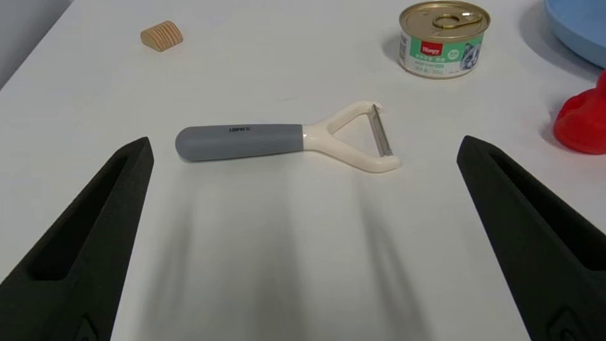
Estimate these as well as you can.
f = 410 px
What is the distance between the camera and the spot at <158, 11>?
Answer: 48.6cm
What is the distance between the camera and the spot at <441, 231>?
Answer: 22.0cm
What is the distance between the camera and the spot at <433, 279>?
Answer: 20.0cm
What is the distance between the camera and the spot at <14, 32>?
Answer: 42.6cm
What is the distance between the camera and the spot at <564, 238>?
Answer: 8.8cm
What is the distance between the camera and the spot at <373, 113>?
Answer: 29.5cm
